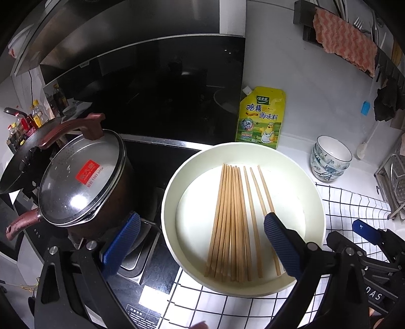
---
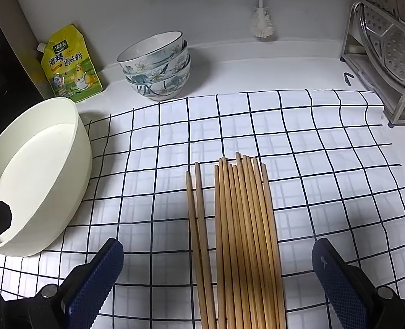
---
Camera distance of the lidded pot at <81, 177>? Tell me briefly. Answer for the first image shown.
Looks like 15.6 centimeters.
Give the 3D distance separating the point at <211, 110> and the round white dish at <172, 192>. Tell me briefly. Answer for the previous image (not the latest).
Just about 20.4 centimeters.
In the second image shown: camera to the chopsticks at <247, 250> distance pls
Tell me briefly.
Maybe 23.6 centimeters.
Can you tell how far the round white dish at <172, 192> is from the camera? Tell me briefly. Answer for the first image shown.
26.3 centimeters, roughly.
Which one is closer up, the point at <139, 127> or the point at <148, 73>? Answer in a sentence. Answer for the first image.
That's the point at <148, 73>.
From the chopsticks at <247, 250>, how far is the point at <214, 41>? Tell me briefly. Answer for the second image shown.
Just about 39.6 centimeters.
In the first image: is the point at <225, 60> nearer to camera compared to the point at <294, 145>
yep
